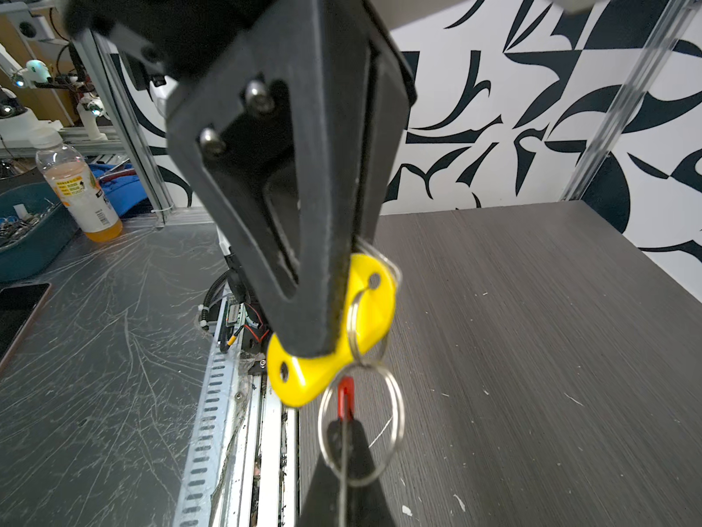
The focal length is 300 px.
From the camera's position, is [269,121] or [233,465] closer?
[269,121]

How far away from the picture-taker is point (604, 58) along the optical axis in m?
0.61

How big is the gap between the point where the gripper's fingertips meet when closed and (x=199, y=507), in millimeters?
331

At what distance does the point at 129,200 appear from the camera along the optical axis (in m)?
0.65

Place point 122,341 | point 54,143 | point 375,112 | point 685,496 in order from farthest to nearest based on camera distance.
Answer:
point 54,143 → point 122,341 → point 685,496 → point 375,112

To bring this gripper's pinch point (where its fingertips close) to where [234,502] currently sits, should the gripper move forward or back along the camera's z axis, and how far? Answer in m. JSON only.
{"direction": "forward", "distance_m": 0.221}

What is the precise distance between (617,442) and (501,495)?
17.3cm

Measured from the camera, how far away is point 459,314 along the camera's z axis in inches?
19.68

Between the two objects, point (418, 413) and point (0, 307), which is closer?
point (418, 413)

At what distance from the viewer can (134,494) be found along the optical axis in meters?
0.31

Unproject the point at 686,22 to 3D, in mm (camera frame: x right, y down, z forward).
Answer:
(615, -414, 563)

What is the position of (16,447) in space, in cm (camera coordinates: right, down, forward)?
(-40.0, 20.6, 33.9)

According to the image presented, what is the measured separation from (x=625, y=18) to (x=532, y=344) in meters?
0.60

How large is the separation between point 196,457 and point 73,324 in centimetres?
31.2

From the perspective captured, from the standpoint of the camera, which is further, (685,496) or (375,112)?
(685,496)

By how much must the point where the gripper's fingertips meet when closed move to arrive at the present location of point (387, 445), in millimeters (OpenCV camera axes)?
(47, 157, 265)

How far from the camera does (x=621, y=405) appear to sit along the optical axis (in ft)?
1.33

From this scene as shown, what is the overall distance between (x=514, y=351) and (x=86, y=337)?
65.9 centimetres

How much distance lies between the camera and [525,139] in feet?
2.29

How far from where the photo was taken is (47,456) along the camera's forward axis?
33.4 centimetres

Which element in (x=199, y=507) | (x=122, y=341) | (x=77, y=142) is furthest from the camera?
(x=77, y=142)

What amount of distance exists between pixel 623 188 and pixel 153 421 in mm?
990

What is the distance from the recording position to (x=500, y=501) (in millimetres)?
327

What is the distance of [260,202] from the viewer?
3.78 inches

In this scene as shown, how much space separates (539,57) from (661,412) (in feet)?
1.96

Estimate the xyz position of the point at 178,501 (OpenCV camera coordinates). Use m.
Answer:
(-0.187, 0.241, 0.312)

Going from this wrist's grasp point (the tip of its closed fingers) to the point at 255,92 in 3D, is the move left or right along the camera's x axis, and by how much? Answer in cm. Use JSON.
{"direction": "left", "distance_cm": 2.1}
